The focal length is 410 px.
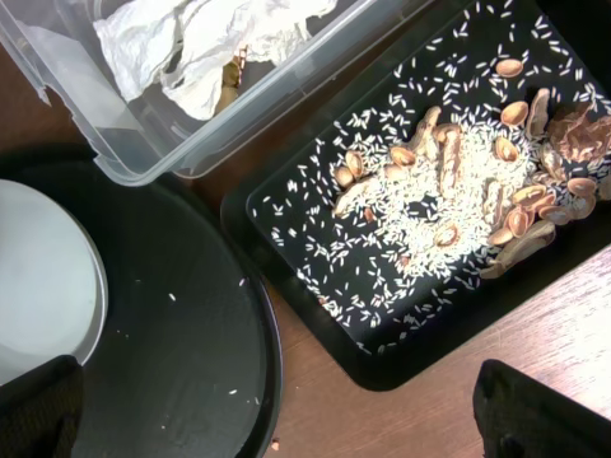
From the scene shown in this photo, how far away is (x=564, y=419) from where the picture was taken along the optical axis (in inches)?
2.75

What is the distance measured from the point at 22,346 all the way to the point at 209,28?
32.7 cm

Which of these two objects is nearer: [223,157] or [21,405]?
[21,405]

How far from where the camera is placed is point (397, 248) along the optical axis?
322mm

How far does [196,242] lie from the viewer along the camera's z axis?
1.093 feet

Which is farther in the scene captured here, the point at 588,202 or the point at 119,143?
the point at 588,202

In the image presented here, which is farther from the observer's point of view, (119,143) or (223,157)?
(223,157)

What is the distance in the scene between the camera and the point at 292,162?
319 mm

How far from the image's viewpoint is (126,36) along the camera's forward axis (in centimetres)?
28.2

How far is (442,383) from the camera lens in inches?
13.29

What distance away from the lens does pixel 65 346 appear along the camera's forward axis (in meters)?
0.36

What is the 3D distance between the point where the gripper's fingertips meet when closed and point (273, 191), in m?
0.24

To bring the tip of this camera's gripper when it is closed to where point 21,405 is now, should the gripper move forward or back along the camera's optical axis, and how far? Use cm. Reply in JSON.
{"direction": "back", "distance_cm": 2.5}

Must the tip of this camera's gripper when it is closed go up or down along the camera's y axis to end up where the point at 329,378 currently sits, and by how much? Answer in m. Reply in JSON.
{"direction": "down", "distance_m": 0.090}

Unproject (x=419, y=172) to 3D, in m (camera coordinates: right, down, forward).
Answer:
(0.083, -0.042, 0.311)

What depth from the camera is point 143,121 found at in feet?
1.03

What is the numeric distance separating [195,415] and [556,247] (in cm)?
32.0

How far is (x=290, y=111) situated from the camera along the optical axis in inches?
12.35

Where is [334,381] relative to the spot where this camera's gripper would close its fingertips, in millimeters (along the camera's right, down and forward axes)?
(30, 92, 251)

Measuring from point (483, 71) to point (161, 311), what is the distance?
1.021 ft

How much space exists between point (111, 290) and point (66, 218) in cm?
7.2

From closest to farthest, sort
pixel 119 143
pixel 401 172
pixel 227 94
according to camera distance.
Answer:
pixel 119 143, pixel 227 94, pixel 401 172

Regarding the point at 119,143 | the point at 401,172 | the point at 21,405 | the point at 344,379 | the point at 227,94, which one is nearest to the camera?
the point at 21,405

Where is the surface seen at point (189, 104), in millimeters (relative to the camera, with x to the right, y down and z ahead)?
(-80, -85, 277)

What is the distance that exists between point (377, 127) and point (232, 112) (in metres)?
0.13

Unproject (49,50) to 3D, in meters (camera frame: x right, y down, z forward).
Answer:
(-0.160, -0.112, 0.245)

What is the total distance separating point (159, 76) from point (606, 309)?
370mm
